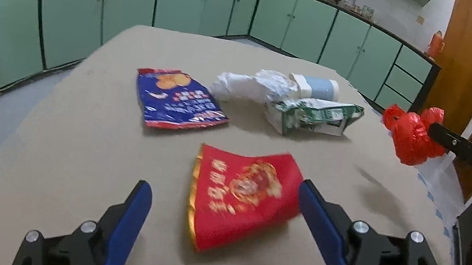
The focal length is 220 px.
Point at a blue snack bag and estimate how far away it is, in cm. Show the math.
Location: (173, 100)
Opposite edges: (140, 98), (214, 98)
Size in pixels = 214 - 140 = 74 px
True size ≈ 9.2 cm
Distance = focal length × true size / size in pixels = 220 × 9.2 / 74 = 27.4 cm
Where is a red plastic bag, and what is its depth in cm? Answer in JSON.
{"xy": [393, 113], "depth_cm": 20.2}
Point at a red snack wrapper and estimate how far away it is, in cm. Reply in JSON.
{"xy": [239, 195], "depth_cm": 14.7}
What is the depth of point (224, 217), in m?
0.132
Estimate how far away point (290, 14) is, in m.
2.133
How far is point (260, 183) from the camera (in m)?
0.153
